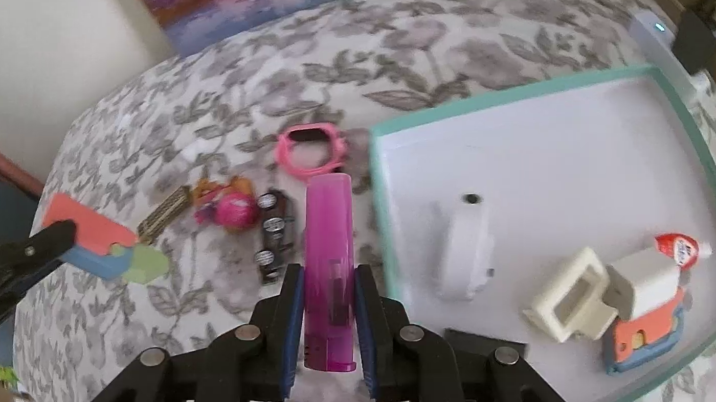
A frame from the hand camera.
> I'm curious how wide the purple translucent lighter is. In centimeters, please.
About 1.8 cm.
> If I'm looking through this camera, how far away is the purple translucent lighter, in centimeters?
About 12.4 cm.
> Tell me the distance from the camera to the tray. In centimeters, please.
About 18.8 cm.
